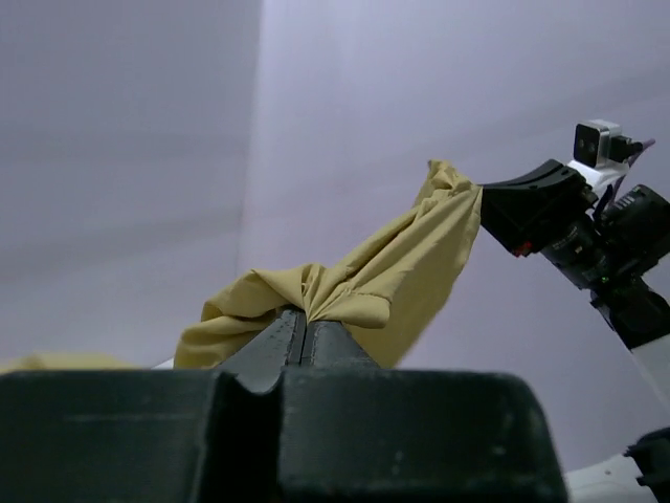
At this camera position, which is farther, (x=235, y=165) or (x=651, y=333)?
(x=235, y=165)

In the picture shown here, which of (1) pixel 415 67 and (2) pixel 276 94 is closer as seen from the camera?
(1) pixel 415 67

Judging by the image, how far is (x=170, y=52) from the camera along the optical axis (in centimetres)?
78.6

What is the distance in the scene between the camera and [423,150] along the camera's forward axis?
852 mm

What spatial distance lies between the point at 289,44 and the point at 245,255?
554mm

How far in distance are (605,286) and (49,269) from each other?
834 millimetres

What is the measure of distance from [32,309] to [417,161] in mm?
777

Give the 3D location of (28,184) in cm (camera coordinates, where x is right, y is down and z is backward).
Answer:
(-47.5, -11.2, -64.6)

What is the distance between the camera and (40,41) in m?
0.60

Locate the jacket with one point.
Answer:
[356, 284]

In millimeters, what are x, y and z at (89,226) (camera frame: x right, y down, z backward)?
(-440, -53, -755)

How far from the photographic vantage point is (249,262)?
116.2cm

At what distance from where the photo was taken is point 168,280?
95.8 centimetres

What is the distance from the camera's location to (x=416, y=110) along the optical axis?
2.764ft

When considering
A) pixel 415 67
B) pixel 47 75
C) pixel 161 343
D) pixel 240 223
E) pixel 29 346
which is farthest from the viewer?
pixel 240 223

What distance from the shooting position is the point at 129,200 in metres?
0.81

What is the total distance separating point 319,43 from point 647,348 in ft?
2.75

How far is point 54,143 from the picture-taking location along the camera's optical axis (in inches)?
26.05
